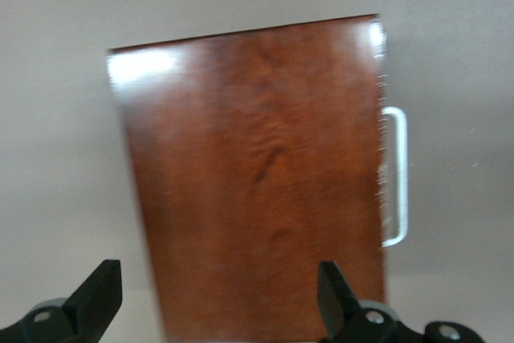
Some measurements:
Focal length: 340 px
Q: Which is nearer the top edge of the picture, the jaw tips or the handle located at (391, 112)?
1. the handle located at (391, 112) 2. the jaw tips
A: 1
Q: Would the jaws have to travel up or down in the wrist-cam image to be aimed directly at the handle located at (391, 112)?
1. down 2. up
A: 2
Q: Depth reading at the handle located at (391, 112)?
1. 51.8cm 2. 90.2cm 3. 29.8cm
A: 1
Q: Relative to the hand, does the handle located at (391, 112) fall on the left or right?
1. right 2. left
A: 1
